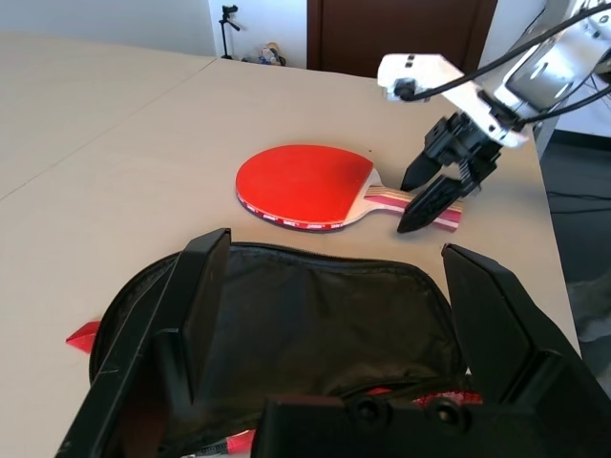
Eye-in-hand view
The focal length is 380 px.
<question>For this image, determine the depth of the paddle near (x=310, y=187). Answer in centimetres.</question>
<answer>43.4</answer>
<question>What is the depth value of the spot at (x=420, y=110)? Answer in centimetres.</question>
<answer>58.6</answer>
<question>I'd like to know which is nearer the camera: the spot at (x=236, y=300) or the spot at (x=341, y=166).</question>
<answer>spot at (x=236, y=300)</answer>
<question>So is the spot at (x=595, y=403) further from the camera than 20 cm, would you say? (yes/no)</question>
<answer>no</answer>
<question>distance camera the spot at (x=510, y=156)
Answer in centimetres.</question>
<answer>51.2</answer>
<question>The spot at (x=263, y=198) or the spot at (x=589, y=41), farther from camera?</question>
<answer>spot at (x=263, y=198)</answer>
